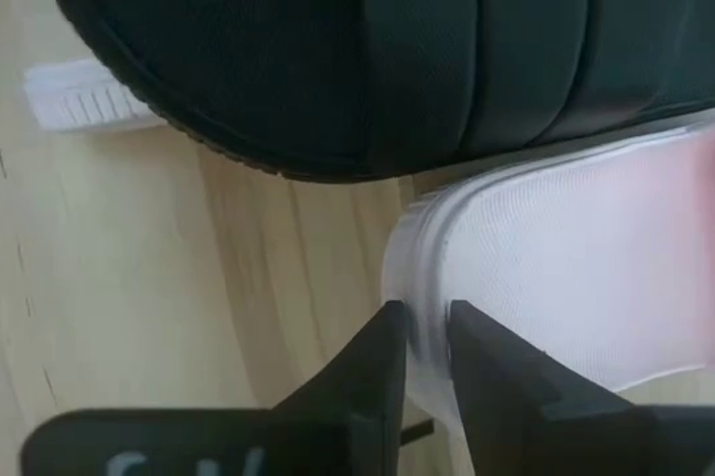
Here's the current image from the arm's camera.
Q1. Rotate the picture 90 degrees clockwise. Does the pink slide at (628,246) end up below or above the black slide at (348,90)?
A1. below

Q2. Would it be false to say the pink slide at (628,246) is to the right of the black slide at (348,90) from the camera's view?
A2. no

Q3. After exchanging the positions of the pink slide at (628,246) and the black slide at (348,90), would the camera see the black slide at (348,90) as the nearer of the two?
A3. no

